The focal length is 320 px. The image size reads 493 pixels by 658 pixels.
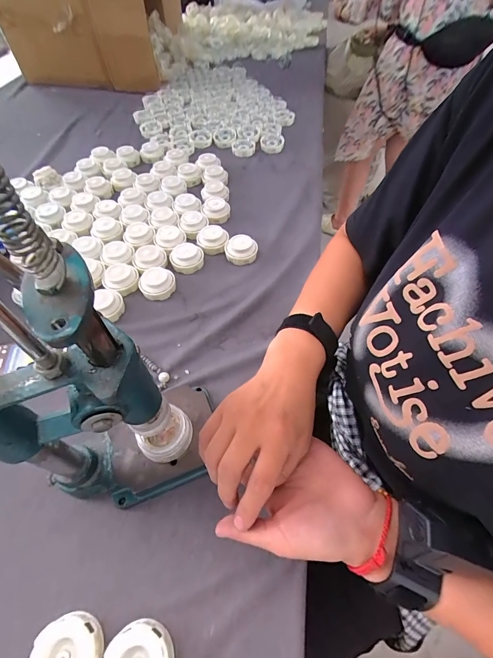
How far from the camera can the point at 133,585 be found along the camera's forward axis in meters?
0.334

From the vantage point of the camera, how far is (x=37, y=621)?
1.049ft

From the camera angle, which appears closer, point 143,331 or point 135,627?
point 135,627

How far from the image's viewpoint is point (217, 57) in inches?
55.40

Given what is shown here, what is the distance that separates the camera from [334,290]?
36.0cm

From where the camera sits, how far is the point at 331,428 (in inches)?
17.57

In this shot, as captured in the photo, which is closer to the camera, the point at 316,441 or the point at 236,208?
the point at 316,441

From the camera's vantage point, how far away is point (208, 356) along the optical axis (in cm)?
49.6

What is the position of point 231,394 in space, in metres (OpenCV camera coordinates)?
(-0.013, 0.058, 0.280)

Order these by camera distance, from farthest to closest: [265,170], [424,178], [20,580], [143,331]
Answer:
[265,170] > [143,331] > [20,580] > [424,178]

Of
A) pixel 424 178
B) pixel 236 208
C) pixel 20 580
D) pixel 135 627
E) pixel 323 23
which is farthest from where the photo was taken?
pixel 323 23

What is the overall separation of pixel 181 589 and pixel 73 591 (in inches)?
4.48

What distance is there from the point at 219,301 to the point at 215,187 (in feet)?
1.044

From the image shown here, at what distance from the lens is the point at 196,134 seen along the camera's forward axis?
91.8cm

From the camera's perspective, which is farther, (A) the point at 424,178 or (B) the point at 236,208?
(B) the point at 236,208

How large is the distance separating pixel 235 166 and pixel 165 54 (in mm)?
1028

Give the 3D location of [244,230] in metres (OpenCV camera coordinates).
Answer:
(-0.004, -0.206, 0.663)

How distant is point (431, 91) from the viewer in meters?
1.194

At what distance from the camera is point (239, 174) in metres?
0.806

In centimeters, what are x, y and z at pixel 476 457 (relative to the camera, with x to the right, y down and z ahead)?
(14.3, 8.0, 19.7)

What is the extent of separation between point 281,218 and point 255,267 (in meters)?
0.165

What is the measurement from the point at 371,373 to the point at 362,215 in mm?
184

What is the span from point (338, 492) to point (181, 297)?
0.413 m
